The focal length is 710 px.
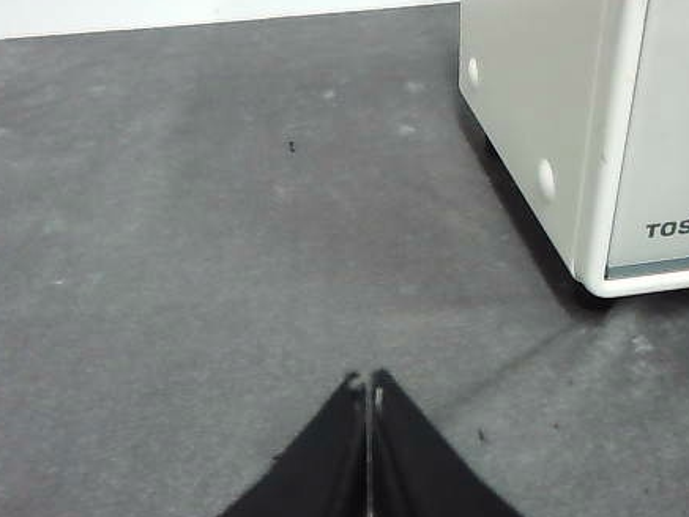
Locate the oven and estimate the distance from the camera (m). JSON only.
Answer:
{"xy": [595, 81], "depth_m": 0.235}

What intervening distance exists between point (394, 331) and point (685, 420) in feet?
0.38

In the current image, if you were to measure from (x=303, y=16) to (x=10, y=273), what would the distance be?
1.355 ft

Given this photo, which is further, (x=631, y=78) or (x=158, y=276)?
(x=158, y=276)

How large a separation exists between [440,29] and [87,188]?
34.5 centimetres

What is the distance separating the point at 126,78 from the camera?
1.901 feet

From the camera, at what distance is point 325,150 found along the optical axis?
0.45 metres

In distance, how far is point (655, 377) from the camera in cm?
27.5

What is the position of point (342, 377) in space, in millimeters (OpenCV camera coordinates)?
(-1, 48, 289)

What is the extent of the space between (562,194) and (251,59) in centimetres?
38.2

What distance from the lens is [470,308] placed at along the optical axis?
1.038 feet

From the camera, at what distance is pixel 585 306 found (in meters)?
0.31

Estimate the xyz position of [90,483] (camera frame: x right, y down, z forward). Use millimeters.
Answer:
(-88, 78, 259)

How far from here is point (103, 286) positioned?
35.1 cm

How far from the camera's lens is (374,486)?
0.344 ft

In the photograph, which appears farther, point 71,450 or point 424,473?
point 71,450

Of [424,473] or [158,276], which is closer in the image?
[424,473]

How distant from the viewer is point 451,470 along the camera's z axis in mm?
87
